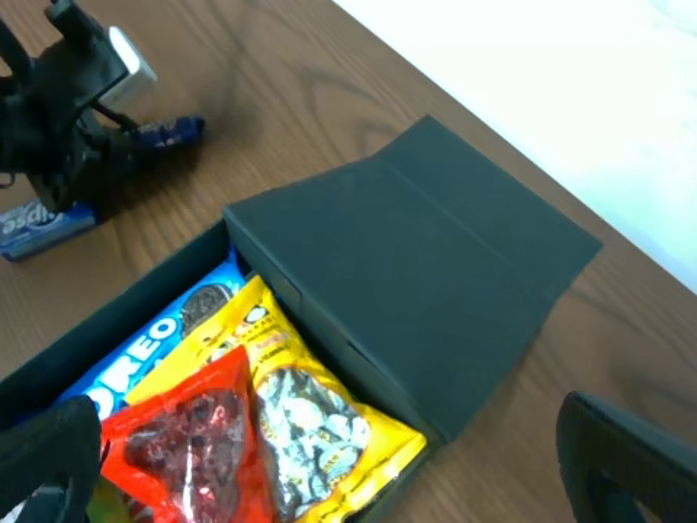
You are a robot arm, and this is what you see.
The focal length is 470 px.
<question>Which of the two, the box at (417, 260) or the red Haribo-style packet at (185, 464), is farther from the gripper's fingertips right now?</question>
<answer>The box.</answer>
<question>Camera directions only: what left/right, up/down and forward/back move takes the yellow packet at (343, 449) to the box at (417, 260)? Report lengths in cm.</question>
<answer>Right 5.8 centimeters, then up 10.9 centimeters, then forward 7.6 centimeters.</answer>
